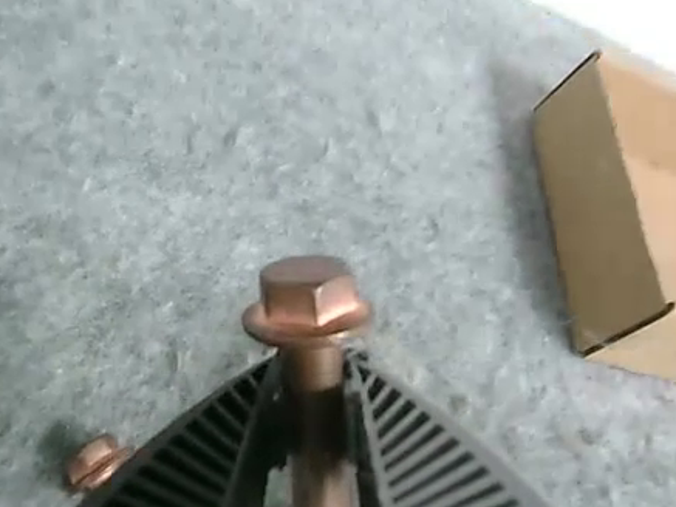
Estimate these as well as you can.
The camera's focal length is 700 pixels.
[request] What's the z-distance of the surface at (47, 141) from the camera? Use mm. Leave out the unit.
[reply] 241
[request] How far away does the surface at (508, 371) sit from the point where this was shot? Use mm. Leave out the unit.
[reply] 283
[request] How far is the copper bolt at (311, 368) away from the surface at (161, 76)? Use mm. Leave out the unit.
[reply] 198
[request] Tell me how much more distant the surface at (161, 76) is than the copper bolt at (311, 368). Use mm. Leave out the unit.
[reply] 164
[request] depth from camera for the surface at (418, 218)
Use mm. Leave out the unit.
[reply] 306
